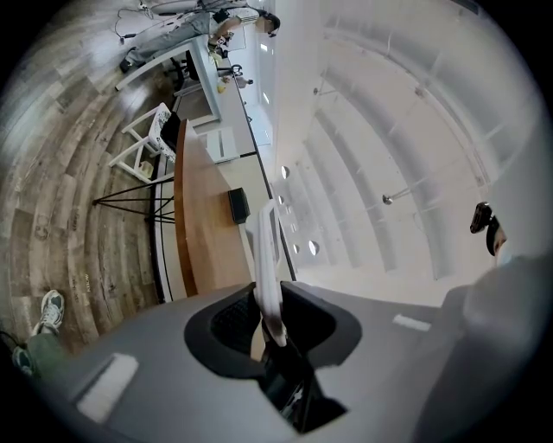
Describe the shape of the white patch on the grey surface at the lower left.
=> It is roughly rectangular with rounded corners.
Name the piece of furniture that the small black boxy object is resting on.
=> Table
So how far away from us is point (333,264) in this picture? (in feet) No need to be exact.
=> about 15 feet
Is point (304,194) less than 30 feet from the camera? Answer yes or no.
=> yes
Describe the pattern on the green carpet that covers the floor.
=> The floor has no green carpet; it is covered in grey-brown wood-look planks.
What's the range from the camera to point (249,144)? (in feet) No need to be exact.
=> about 3 feet
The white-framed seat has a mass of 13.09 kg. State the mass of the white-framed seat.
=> 13.09 kg
